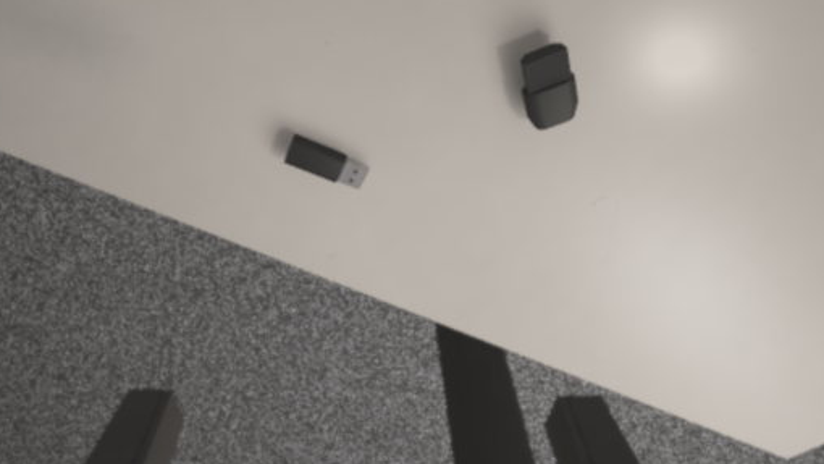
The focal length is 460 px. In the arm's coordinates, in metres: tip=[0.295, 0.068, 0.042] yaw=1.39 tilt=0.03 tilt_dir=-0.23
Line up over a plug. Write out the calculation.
Plug: at (325, 162)
Spot straight below the gripper: (368, 139)
Error right in the image ≈ -0.020 m
Error up in the image ≈ -0.008 m
Image right, in the arm's axes = (cos(yaw), sin(yaw)) = (cos(1.39), sin(1.39)) = (0.180, 0.984)
Image up, in the arm's axes = (-sin(yaw), cos(yaw)) = (-0.984, 0.180)
Move = error right × image right + error up × image up = -0.020 × (0.180, 0.984) + (-0.008) × (-0.984, 0.180) = (0.004, -0.021) m
Target = tip + move = (0.295, 0.068) + (0.004, -0.021) = (0.299, 0.047) m
Length of the move = √(0.004² + (-0.021)²) = 0.021 m
Already lined up (within 0.02 m)? 0.021 ≥ 0.02, so no
